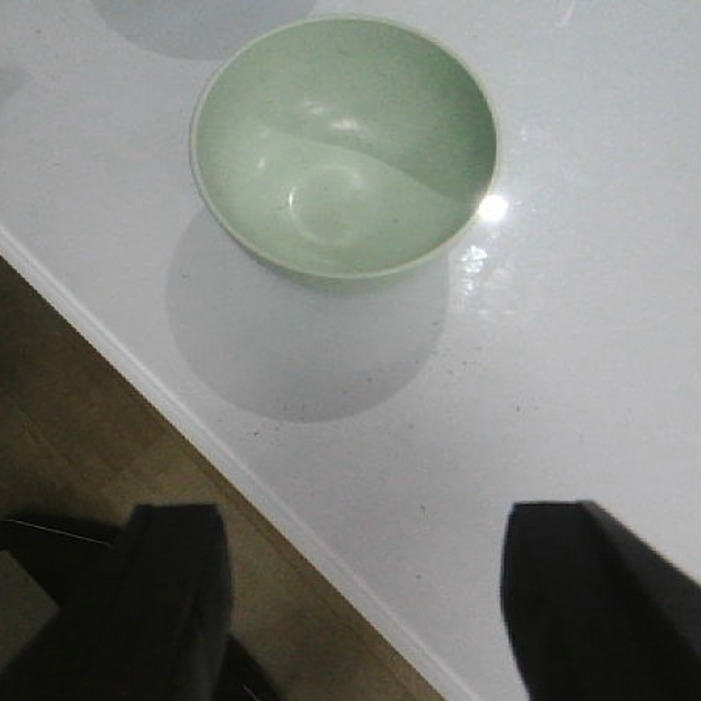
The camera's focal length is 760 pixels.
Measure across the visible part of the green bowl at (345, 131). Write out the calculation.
Physical size ≈ 12.9 cm
Edges: (191, 147), (495, 147)
Size in the image = 495 - 191 = 304 px
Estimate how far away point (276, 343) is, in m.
0.361
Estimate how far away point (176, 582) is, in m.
0.090
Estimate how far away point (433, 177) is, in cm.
36.2
